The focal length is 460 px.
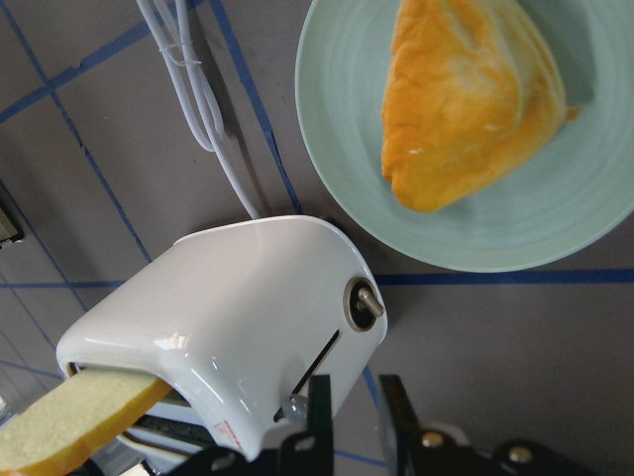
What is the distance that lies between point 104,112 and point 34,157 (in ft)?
0.586

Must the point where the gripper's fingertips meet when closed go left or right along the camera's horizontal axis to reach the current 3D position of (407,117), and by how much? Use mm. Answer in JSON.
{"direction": "right", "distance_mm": 32}

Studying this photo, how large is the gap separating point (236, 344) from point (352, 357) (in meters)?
0.095

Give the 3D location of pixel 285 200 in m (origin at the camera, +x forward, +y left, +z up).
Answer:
(0.375, 0.030, 0.028)

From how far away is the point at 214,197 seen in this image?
0.418 m

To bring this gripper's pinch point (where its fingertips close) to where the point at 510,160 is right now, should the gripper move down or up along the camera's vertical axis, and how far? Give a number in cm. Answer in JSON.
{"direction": "up", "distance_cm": 9.8}

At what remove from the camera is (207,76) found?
347mm

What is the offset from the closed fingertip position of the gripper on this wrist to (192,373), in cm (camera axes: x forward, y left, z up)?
(8.9, 8.2, -1.5)

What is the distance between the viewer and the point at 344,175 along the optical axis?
1.024 ft

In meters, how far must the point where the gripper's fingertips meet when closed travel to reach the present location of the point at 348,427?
0.383

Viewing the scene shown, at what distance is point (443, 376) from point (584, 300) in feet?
0.467

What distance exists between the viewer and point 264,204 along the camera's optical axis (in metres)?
0.389

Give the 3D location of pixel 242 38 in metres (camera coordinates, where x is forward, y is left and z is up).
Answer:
(0.314, 0.055, 0.135)

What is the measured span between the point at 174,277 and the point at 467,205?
0.217m

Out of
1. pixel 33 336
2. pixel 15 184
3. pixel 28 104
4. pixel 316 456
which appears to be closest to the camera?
pixel 316 456

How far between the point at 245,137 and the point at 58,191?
32.8 centimetres

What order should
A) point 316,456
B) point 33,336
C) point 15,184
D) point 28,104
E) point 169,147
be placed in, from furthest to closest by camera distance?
point 33,336
point 15,184
point 28,104
point 169,147
point 316,456

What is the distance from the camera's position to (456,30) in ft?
0.681

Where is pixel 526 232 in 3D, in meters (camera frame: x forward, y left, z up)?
(0.273, -0.121, 0.001)

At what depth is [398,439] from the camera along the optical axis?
0.122 m

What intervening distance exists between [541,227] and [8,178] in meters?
0.647

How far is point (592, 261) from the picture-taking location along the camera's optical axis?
27.4cm

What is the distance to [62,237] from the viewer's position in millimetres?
619

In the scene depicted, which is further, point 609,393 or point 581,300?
point 609,393

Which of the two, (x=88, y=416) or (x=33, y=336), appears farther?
(x=33, y=336)

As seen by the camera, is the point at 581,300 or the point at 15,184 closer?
the point at 581,300

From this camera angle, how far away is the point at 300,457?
0.107 m
